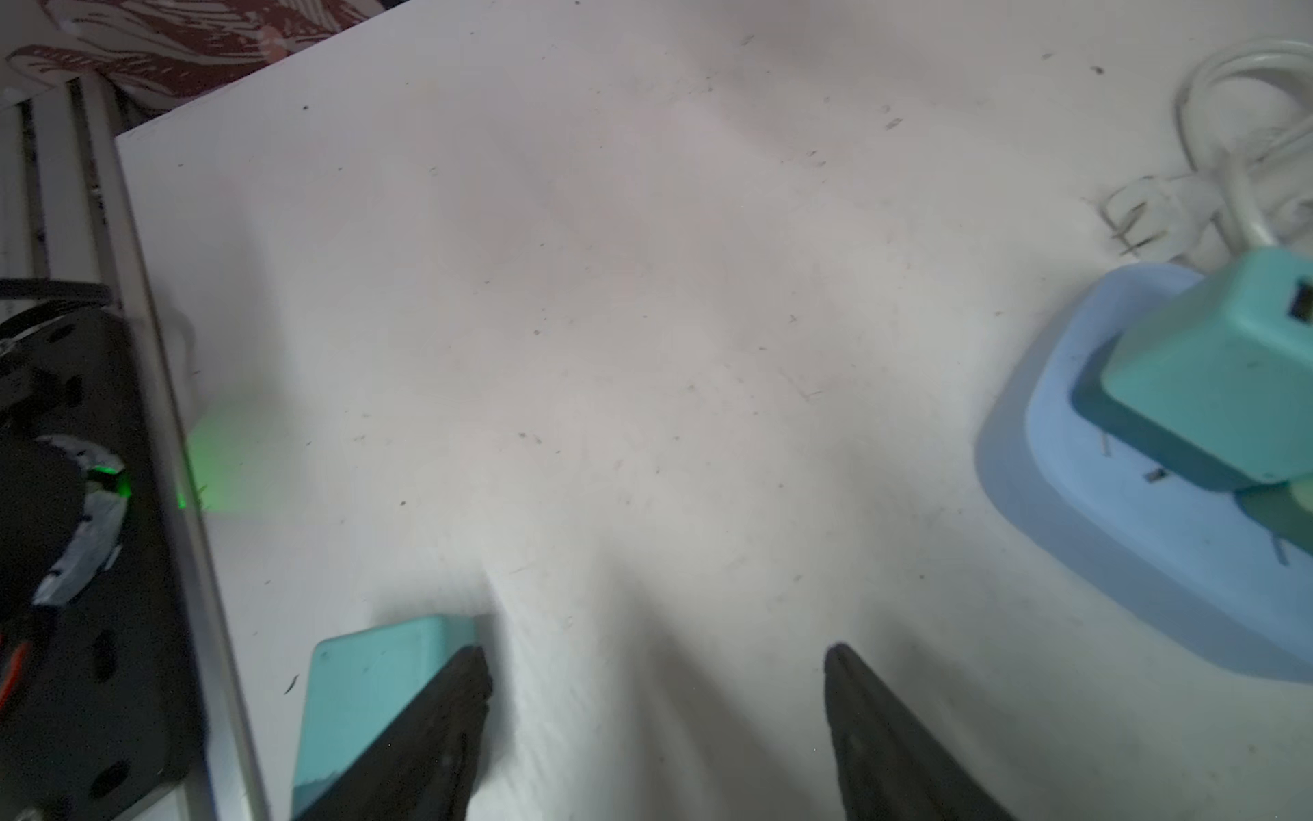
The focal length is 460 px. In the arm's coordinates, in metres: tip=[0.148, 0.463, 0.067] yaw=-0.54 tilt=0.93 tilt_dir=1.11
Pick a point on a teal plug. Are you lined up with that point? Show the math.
Teal plug: pixel (1197, 386)
Spot straight below the gripper: (668, 659)
Offset right in the image ≈ 0.127 m
Offset up in the image ≈ 0.053 m
Image right, in the arm's axes = (cos(yaw), sin(yaw)) = (cos(-0.54), sin(-0.54)) = (0.858, -0.514)
Image up, in the arm's axes = (-sin(yaw), cos(yaw)) = (0.514, 0.858)
Move = offset right · image right + offset up · image up = 0.127 · (0.858, -0.514) + 0.053 · (0.514, 0.858) = (0.136, -0.020) m
Goal = tip + move = (0.148, 0.463) + (0.136, -0.020) = (0.284, 0.443) m
Distance to move = √(0.136² + (-0.020)²) = 0.137 m
Lined up (within 0.02 m)? 0.137 ≥ 0.02, so no
